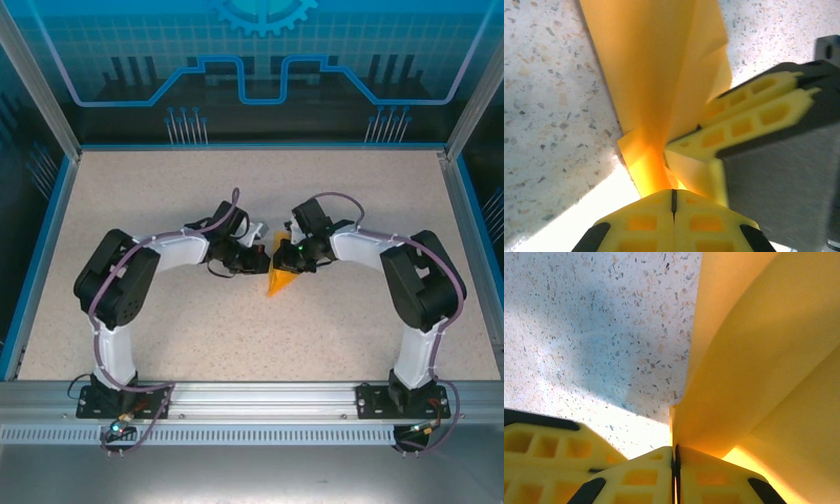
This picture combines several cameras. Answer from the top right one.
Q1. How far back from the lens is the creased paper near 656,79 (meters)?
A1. 0.117 meters

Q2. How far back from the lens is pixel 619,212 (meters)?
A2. 0.069 meters

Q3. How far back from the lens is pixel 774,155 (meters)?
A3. 0.060 meters

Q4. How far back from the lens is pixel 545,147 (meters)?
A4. 0.086 meters

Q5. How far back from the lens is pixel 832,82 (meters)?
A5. 0.066 meters

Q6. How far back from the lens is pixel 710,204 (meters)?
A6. 0.074 meters

